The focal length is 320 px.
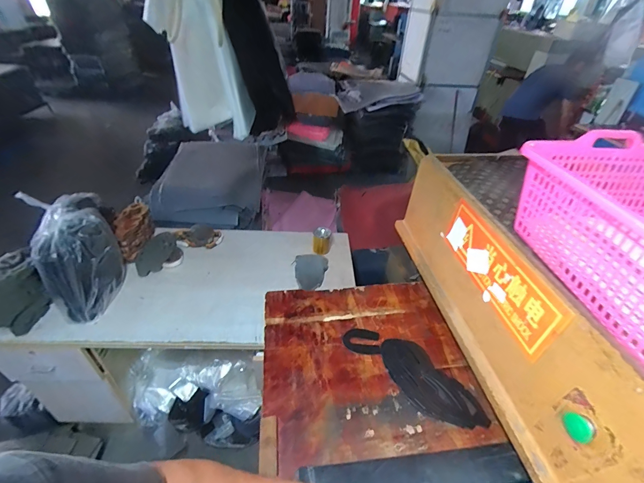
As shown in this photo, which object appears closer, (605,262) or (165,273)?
(605,262)

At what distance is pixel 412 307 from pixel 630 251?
1.843 feet

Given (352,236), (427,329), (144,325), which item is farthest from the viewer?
(352,236)

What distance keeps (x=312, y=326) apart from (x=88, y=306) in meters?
0.706

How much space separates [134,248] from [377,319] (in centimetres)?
93.3

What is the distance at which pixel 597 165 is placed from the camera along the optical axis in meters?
0.606

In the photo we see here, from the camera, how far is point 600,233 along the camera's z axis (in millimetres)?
444

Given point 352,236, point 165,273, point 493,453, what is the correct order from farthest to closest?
point 352,236 > point 165,273 > point 493,453

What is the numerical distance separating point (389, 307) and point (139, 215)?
1.001 metres

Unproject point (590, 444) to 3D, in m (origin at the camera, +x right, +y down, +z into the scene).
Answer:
(0.384, 0.290, 0.456)

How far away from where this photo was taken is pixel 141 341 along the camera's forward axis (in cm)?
96.2

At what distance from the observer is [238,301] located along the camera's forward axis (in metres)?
1.074

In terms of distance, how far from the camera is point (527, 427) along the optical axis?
1.878 ft

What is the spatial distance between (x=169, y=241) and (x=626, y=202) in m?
1.406

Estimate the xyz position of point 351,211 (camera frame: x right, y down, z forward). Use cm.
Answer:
(20.2, -20.5, 220.4)

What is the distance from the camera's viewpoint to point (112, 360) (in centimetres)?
122.0

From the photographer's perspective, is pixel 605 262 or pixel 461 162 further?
pixel 461 162

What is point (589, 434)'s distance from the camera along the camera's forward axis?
0.451 metres

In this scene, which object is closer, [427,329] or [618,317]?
[618,317]

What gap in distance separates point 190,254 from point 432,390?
963 mm

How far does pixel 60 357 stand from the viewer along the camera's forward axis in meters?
0.983

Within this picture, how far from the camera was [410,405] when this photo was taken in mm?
704

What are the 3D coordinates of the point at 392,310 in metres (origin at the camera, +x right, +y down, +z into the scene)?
(0.200, 0.197, 0.907)
